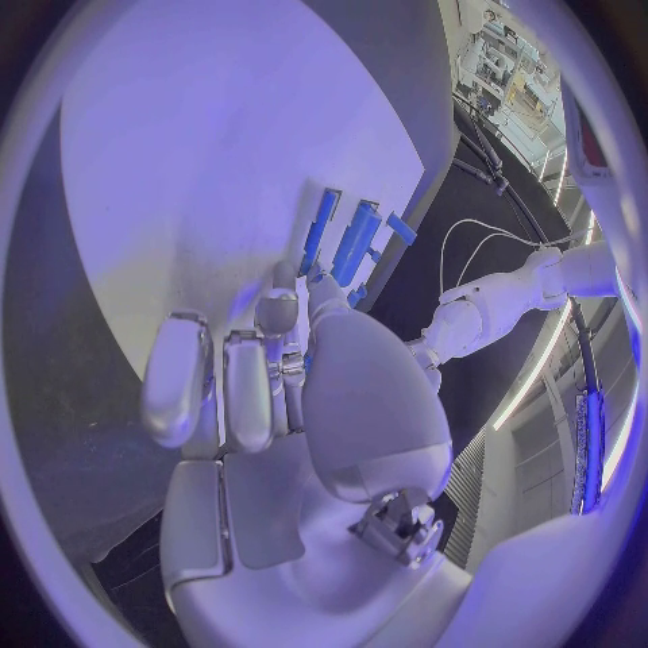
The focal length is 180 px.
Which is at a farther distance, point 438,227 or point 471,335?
point 438,227

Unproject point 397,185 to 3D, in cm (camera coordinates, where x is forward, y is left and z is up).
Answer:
(19.8, -10.4, 14.3)

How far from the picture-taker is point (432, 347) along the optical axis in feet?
1.043

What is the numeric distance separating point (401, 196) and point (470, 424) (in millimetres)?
1185

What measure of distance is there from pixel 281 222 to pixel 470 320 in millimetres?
351

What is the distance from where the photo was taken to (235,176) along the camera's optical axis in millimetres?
63

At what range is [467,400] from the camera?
2.607 feet

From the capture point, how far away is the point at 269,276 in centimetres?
12.1

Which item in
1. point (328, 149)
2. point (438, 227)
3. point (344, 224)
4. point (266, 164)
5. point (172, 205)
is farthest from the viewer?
point (438, 227)

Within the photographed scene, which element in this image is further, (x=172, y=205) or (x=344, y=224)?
(x=344, y=224)

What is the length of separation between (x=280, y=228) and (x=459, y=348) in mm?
358

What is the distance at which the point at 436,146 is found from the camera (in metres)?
0.231

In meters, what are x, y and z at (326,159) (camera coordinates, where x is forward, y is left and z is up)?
(0.095, -0.005, 0.080)

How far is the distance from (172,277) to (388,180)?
0.686 feet

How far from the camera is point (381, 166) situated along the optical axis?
0.474 feet

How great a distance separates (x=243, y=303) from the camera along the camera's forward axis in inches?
4.58

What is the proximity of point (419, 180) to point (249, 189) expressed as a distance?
32.1cm

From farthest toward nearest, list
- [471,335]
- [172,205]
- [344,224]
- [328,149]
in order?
[471,335]
[344,224]
[328,149]
[172,205]

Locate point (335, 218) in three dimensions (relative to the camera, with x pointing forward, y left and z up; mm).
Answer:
(124, -13, 61)

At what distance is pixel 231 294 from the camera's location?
0.103 metres

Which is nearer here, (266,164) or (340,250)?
(266,164)

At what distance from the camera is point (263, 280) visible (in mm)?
119
